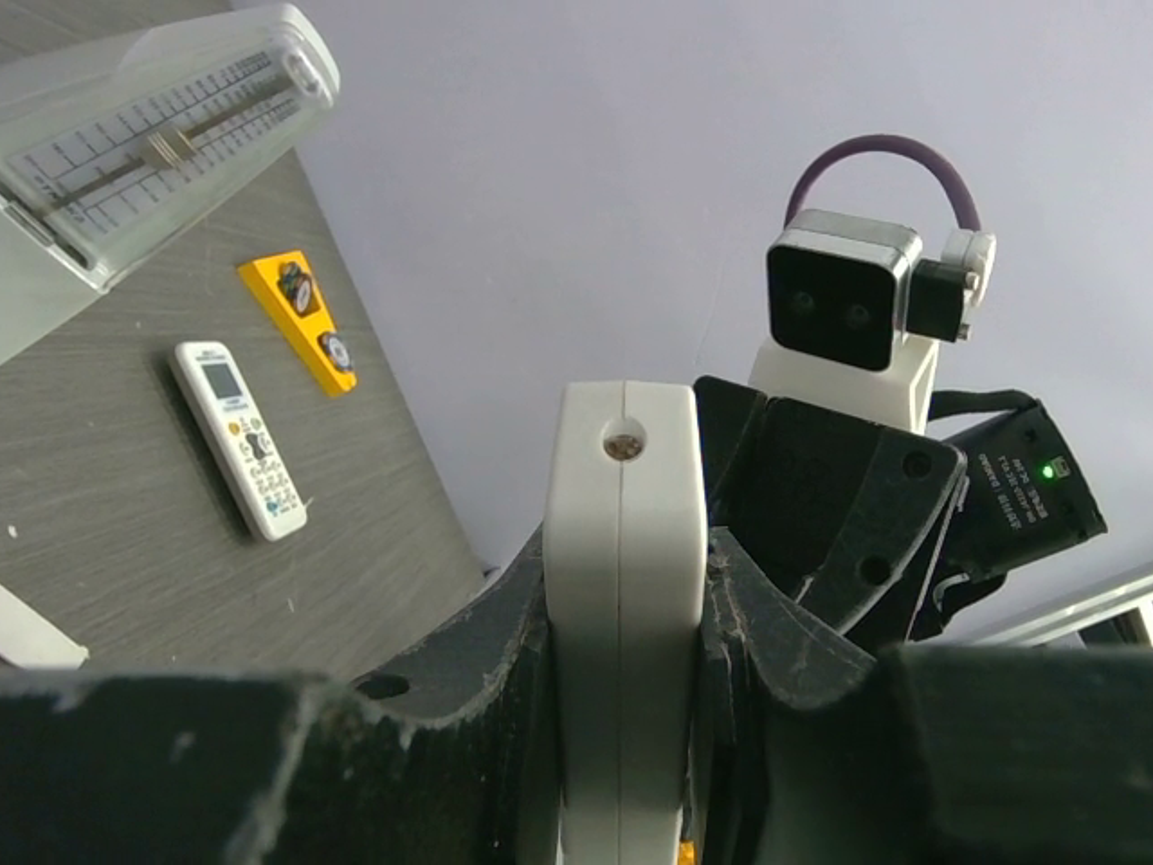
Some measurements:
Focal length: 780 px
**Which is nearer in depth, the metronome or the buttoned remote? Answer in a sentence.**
I'd say the metronome.

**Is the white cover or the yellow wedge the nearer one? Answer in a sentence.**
The white cover is nearer the lens.

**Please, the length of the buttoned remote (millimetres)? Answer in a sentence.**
My estimate is 130 mm.

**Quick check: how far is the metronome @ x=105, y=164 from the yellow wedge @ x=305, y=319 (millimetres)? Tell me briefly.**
About 329 mm apart.

